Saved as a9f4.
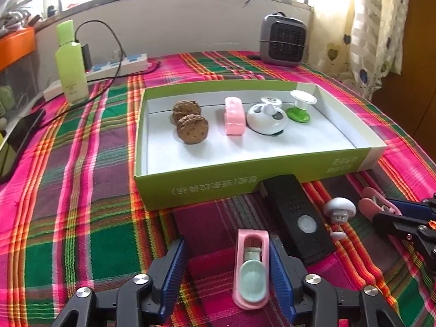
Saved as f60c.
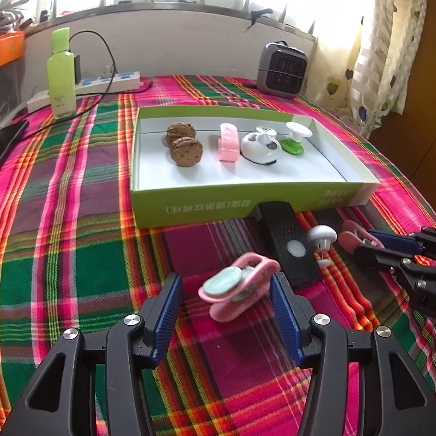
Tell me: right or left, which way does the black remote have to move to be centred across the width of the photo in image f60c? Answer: Left
